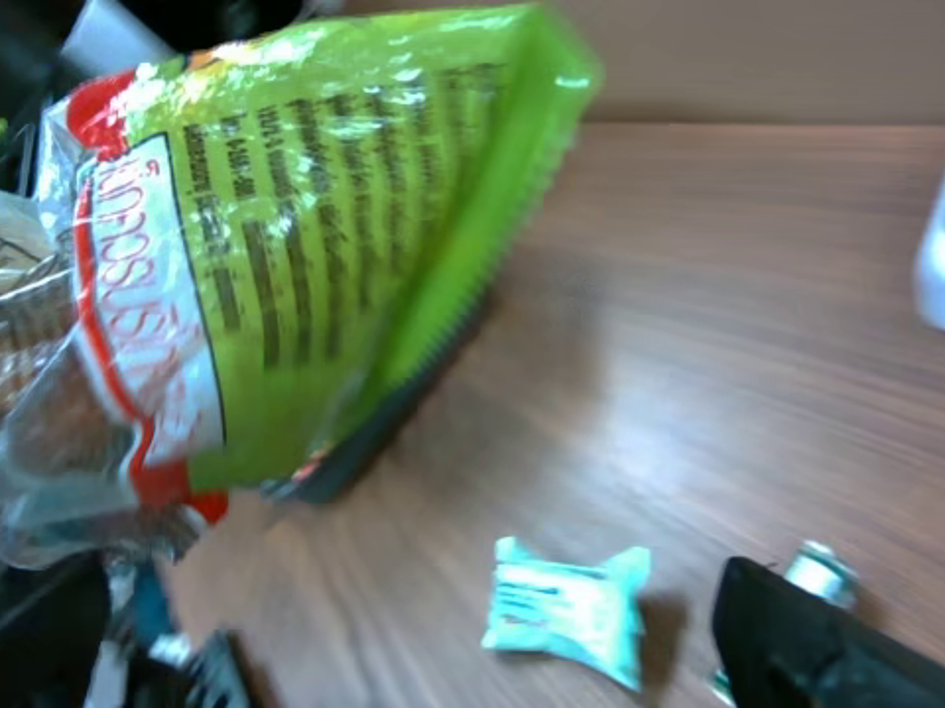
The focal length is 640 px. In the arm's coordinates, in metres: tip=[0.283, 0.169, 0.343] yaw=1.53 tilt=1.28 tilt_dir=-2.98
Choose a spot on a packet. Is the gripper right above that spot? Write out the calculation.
Packet: at (564, 612)
Going straight down, the gripper lands: below the image
Offset right in the image: about -0.098 m
Offset up in the image: about 0.132 m
Image right, in the arm's axes = (cos(yaw), sin(yaw)) = (cos(1.53), sin(1.53)) = (0.041, 0.999)
Image up, in the arm's axes = (-sin(yaw), cos(yaw)) = (-0.999, 0.041)
Move = offset right * image right + offset up * image up = -0.098 * (0.041, 0.999) + 0.132 * (-0.999, 0.041) = (-0.136, -0.092) m
New position = tip + move = (0.283, 0.169) + (-0.136, -0.092) = (0.147, 0.077) m
Length of the move = sqrt((-0.136)^2 + (-0.092)^2) = 0.164 m
Lined up (within 0.02 m)? 0.164 >= 0.02, so no
